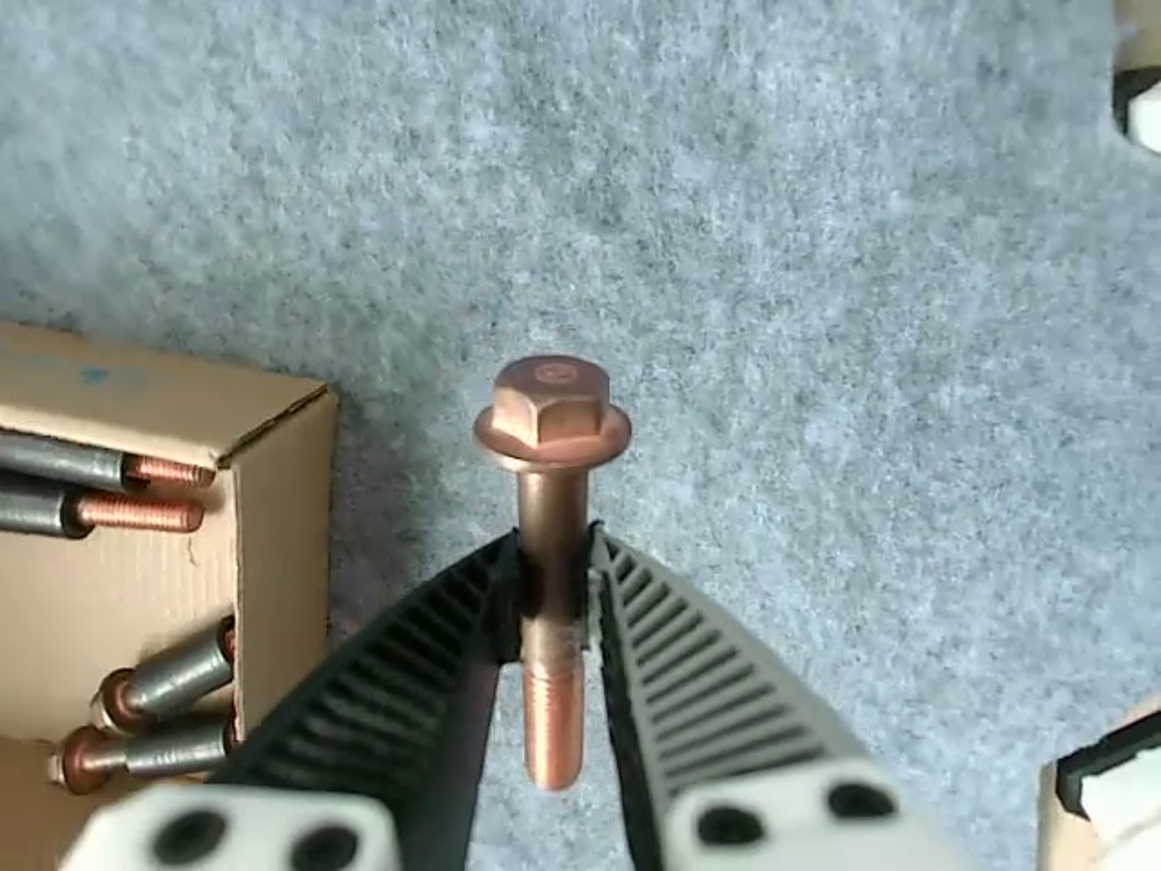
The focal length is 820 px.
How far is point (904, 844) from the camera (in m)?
0.071
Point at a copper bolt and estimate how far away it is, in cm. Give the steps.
Pixel: (98, 508)
Edge pixels: (73, 508), (201, 516)
Apparent span = √((201 - 73)² + (516 - 508)²) = 128 px
True span ≈ 3.4 cm
Depth = focal length × true span / apparent span = 820 × 3.4 / 128 = 21.8 cm
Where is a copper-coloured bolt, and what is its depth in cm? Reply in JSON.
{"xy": [142, 470], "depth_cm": 21.5}
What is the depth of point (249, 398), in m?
0.195
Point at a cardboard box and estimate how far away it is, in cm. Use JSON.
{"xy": [91, 606], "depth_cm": 24.9}
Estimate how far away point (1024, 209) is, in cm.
18.1
